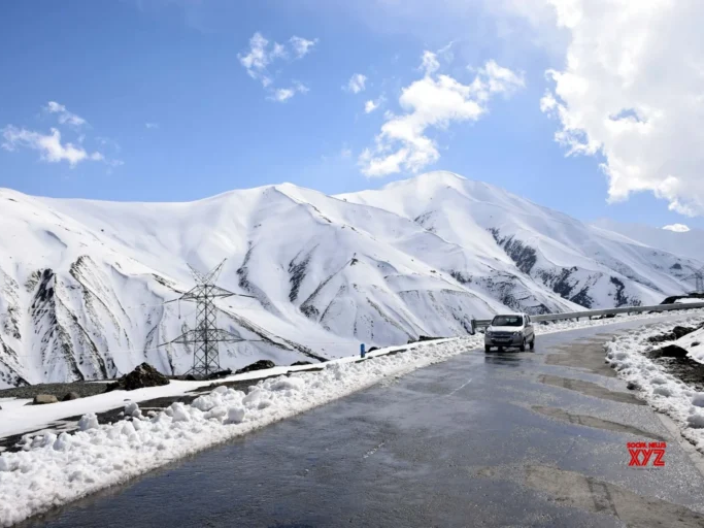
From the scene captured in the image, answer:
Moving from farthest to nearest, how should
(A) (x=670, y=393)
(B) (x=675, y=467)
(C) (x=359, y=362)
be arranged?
(C) (x=359, y=362)
(A) (x=670, y=393)
(B) (x=675, y=467)

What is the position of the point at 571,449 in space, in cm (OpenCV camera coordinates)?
(317, 268, 807)

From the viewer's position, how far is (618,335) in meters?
32.4

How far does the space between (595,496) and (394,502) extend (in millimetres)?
2203

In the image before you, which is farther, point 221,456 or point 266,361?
point 266,361

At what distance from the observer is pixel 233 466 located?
7347mm

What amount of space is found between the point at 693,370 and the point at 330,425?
12.5 m

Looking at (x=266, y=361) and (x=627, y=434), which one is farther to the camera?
(x=266, y=361)

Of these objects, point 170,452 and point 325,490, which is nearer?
point 325,490

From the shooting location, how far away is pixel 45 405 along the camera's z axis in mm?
12341

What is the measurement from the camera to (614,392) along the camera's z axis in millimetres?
13098

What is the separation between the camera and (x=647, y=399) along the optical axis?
11911 mm

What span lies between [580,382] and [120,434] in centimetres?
1162

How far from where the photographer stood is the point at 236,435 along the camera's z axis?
30.0 feet

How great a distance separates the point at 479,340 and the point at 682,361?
13.9 m

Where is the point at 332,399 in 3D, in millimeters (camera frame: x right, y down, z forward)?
(-448, 3092, 12692)

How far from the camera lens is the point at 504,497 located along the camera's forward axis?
19.8 feet

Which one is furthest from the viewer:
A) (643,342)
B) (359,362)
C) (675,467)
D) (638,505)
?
(643,342)

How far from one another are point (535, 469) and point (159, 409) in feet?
24.6

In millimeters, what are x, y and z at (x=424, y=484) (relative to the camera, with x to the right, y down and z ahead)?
(843, 2577, 6526)

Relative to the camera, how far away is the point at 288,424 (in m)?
10.0

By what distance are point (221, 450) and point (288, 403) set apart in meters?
3.44

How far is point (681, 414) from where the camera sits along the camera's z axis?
10.2m
